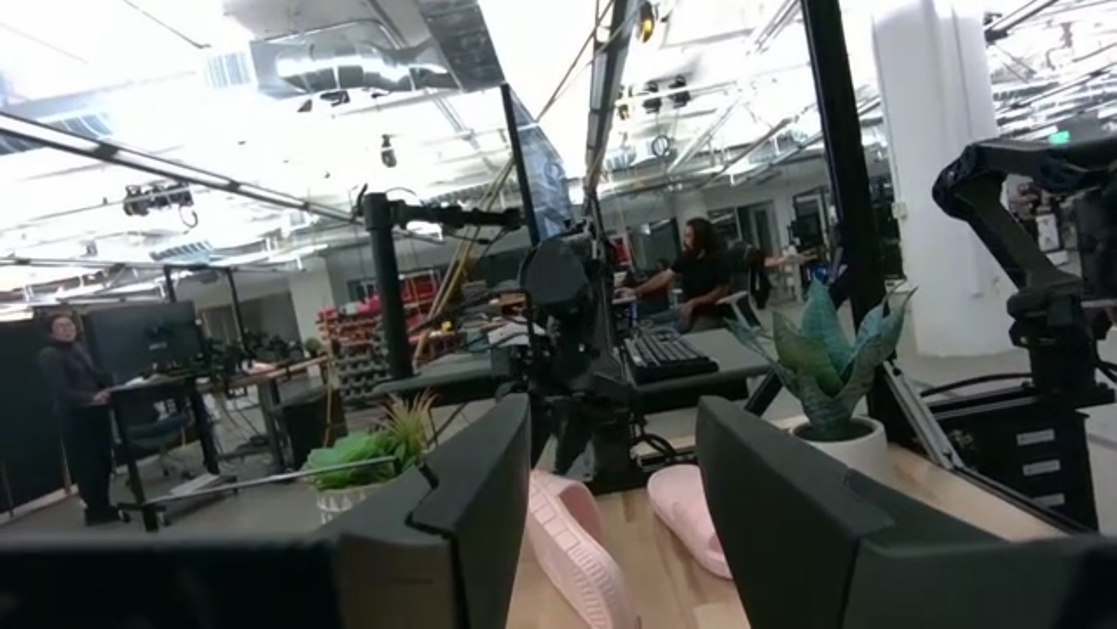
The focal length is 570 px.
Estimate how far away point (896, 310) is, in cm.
60.8
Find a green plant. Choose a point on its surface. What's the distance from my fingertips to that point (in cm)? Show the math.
Where the fingertips would meet: at (616, 419), depth ~ 11.0 cm
Green plant: at (393, 442), depth ~ 58.2 cm
Ahead = object depth - fingertip depth = 58.2 - 11.0 = 47.2 cm
Right of the fingertips ~ -18.5 cm
Down from the fingertips ~ 10.7 cm
Straight-line distance = sqrt(ahead**2 + right**2 + down**2) = sqrt(47.2**2 + (-18.5)**2 + 10.7**2) = 51.8 cm
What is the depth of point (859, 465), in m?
0.558
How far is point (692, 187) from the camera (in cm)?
472.2
